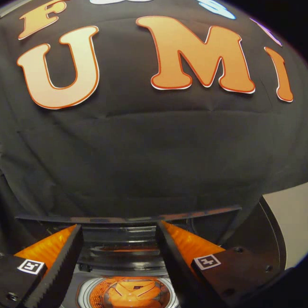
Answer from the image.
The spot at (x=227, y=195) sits 62.9 cm from the camera.
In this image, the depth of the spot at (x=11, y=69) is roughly 29.0 cm.
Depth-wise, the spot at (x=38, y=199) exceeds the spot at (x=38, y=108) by 13.2 cm.
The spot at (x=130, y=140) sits 48.8 cm from the camera.
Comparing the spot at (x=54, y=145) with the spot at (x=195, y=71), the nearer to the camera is the spot at (x=195, y=71).
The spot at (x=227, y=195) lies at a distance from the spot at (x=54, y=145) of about 78.0 cm.
